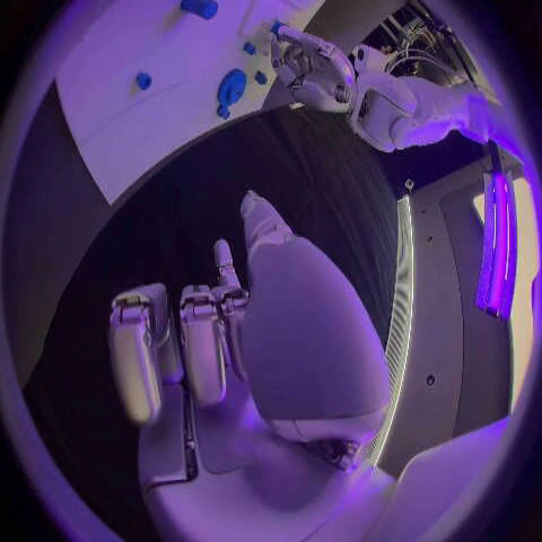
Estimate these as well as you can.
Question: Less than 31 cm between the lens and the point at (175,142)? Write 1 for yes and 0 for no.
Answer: 1

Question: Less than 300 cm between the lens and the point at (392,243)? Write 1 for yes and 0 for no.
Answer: 1

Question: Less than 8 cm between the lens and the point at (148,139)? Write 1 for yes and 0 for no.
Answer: 0

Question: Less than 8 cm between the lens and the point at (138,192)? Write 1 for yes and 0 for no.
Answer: 0

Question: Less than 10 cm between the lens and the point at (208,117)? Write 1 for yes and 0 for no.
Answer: 0

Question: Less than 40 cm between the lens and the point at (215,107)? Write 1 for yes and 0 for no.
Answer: 1

